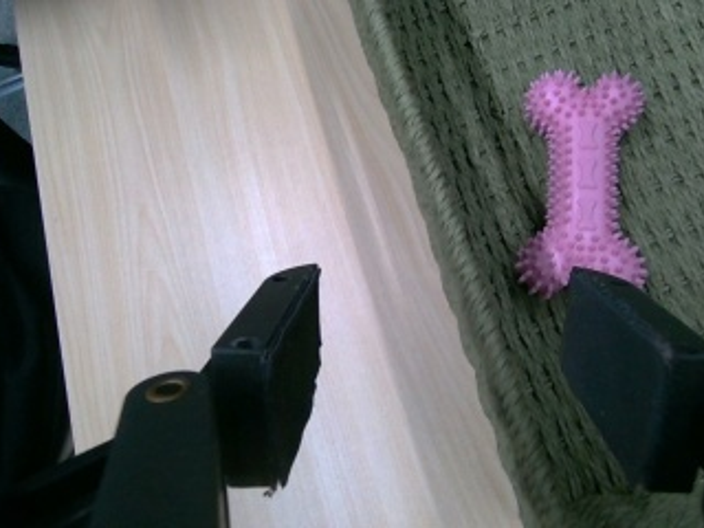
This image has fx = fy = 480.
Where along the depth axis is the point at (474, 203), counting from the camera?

25.8 centimetres or so.

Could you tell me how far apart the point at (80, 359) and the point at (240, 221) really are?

~12.9 centimetres

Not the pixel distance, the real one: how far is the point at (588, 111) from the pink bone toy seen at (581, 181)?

Roughly 3.8 centimetres.

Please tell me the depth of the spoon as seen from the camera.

This photo doesn't show any spoon.

